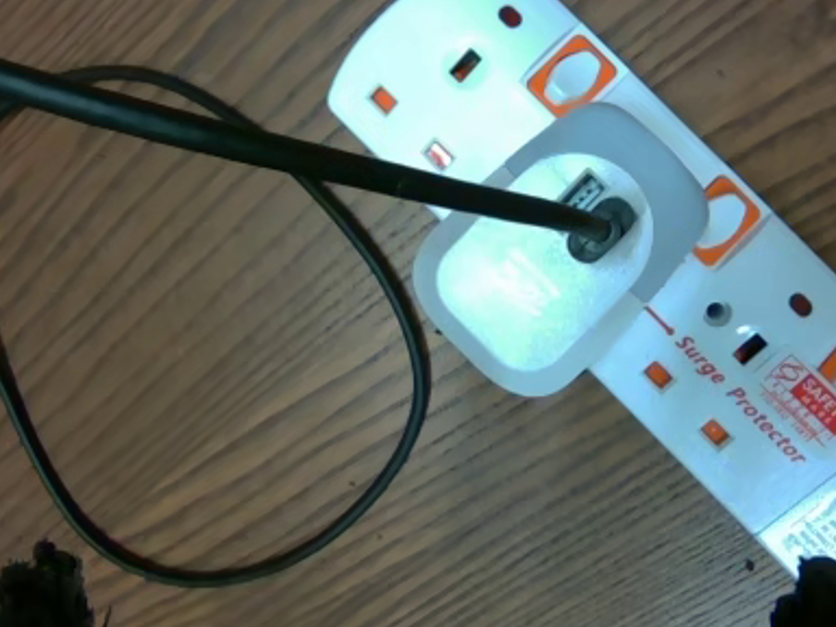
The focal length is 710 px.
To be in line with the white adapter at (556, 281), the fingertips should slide 2.4 cm right.
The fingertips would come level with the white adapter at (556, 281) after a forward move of 8.4 cm.
